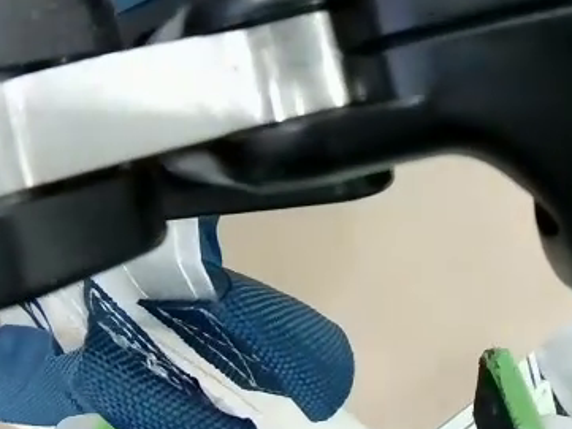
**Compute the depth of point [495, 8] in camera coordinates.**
Maybe 4.3 centimeters.

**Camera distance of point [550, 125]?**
Roughly 4.5 centimeters from the viewpoint.

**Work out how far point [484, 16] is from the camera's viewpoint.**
4.4 centimeters or so.

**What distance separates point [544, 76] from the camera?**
It's roughly 4.4 centimeters from the lens.

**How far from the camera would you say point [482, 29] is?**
I'd say 4.5 centimeters.

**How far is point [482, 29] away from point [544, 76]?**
0.7 centimeters or so.

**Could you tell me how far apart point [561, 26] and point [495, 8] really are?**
Around 0.6 centimeters.

